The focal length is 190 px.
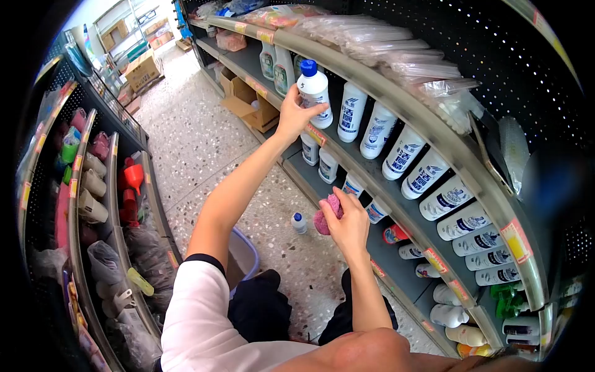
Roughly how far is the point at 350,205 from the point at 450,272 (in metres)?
0.368

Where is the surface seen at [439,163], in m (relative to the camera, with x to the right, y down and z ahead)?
(0.261, -0.051, 0.305)

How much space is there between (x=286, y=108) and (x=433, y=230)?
0.494 metres

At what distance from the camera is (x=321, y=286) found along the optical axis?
79.8cm

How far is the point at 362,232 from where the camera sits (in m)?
0.321

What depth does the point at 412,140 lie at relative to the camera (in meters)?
0.339

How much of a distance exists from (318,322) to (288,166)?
759 mm

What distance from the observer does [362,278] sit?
308 millimetres

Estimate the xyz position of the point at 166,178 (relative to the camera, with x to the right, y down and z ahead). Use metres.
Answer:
(-0.930, -0.069, 1.012)

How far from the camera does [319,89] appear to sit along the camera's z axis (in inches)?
12.90

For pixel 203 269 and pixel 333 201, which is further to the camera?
pixel 333 201

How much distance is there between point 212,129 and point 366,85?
3.894ft

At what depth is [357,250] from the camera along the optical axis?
31.6 centimetres

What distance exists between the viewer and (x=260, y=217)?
942 millimetres

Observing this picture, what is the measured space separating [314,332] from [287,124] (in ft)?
2.876

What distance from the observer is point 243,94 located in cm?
84.2

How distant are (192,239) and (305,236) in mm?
681

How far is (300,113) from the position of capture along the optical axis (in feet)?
1.221

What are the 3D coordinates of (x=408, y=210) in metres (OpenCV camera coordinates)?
(0.276, 0.057, 0.461)
